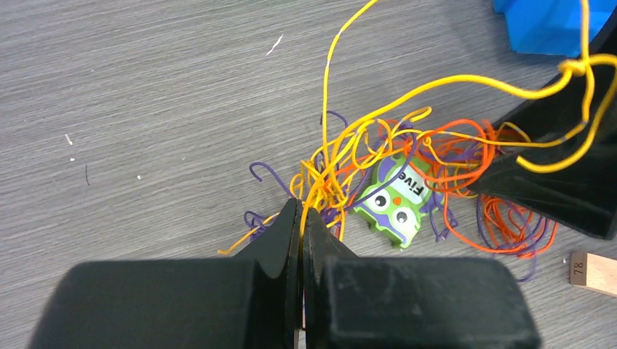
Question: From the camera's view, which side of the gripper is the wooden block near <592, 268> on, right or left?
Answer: Right.

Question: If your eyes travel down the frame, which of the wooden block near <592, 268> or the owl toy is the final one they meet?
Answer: The wooden block.

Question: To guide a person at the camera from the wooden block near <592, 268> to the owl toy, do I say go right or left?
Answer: Left.

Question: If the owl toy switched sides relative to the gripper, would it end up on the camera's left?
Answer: Yes.

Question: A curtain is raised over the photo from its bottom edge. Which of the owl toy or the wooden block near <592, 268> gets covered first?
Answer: The wooden block.

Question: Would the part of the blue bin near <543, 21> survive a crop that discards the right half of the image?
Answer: No.

